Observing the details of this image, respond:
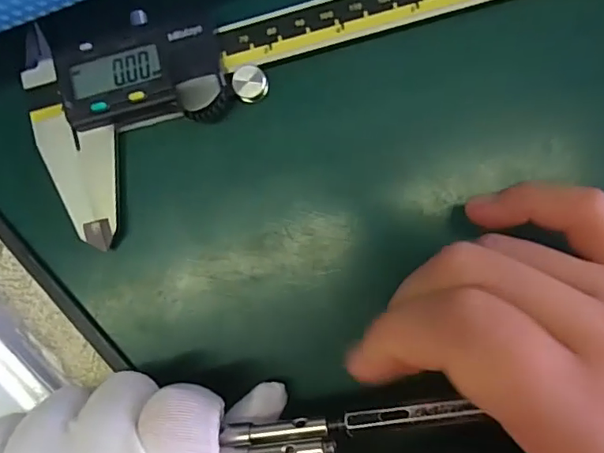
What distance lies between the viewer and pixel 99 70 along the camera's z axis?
0.641ft

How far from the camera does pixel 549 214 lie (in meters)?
0.16

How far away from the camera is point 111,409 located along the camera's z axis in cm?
15.4

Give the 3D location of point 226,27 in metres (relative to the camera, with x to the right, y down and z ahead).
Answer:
(-0.027, -0.069, 0.197)

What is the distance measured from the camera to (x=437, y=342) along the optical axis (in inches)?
4.89

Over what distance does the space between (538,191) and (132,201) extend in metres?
0.14

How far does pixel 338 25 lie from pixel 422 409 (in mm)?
129

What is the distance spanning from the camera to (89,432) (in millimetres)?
149

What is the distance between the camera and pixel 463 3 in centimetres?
18.7

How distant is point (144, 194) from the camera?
8.38 inches

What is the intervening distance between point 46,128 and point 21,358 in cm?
8.5

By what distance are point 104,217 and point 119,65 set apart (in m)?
0.05

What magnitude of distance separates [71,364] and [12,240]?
5.3 cm

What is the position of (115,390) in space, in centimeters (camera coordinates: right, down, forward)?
(-5.7, 5.0, 16.0)

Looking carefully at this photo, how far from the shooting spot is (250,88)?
0.19 metres

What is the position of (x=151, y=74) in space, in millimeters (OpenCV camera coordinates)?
(-53, -52, 193)

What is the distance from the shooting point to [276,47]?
0.19 meters
